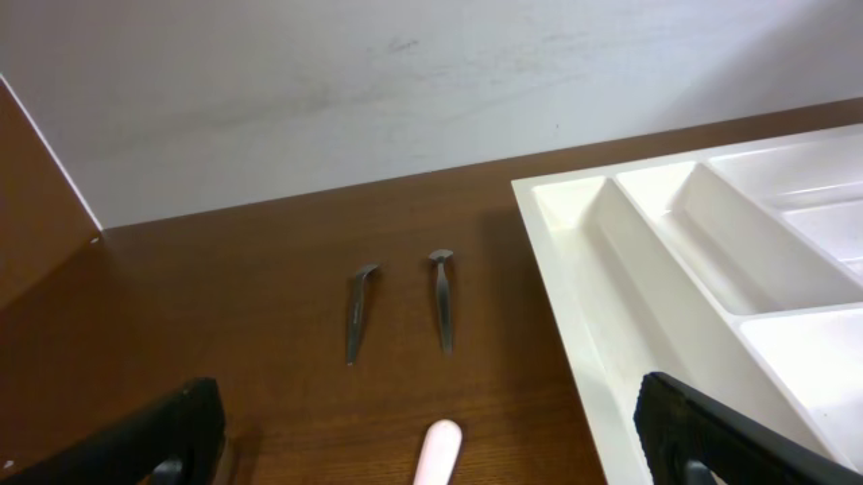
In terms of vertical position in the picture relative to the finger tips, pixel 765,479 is further down.
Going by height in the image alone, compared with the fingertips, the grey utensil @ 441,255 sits higher.
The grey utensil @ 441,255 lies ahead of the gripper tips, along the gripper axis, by 12.3 inches.
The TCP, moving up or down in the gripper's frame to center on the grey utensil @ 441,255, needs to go 5.0 inches down.
